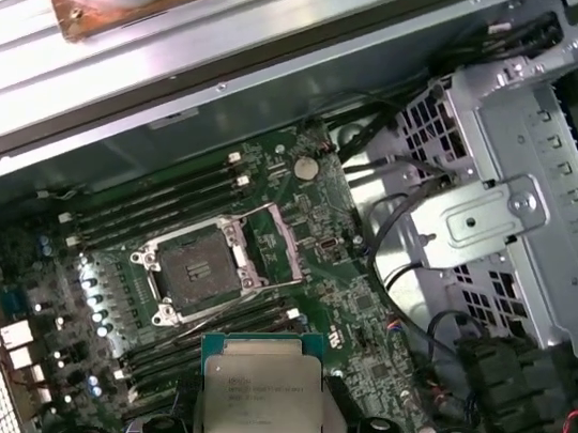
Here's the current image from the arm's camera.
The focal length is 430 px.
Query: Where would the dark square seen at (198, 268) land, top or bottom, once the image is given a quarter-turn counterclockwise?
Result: bottom
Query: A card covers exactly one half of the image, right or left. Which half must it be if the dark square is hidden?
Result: left
